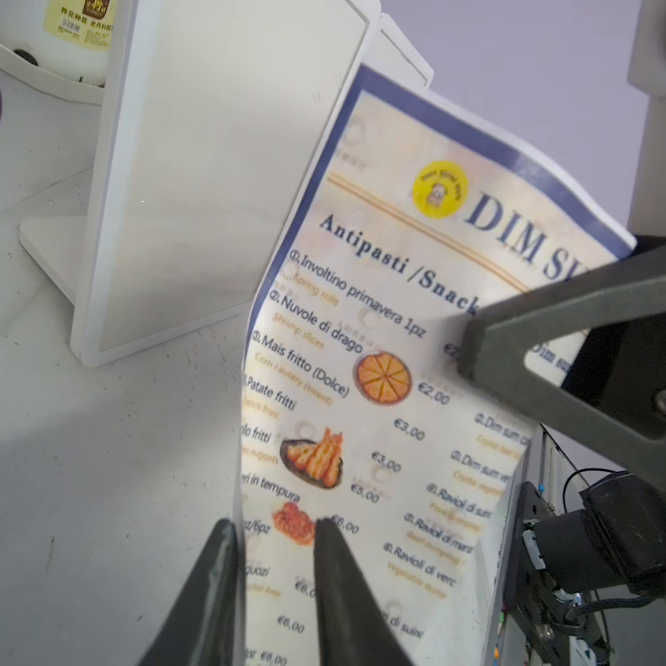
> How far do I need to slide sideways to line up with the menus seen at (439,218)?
Close to 38 millimetres right.
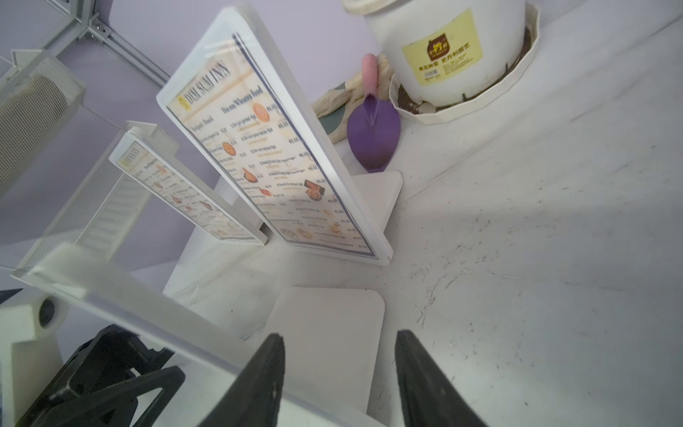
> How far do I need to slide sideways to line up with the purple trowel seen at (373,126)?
Close to 45 millimetres right.
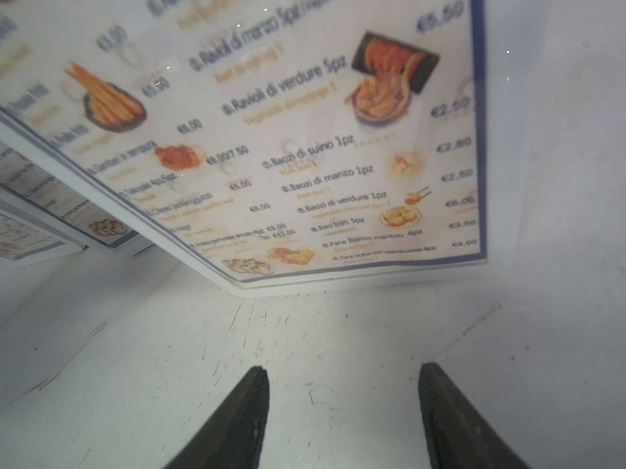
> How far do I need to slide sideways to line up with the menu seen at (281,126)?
Close to 20 millimetres left.
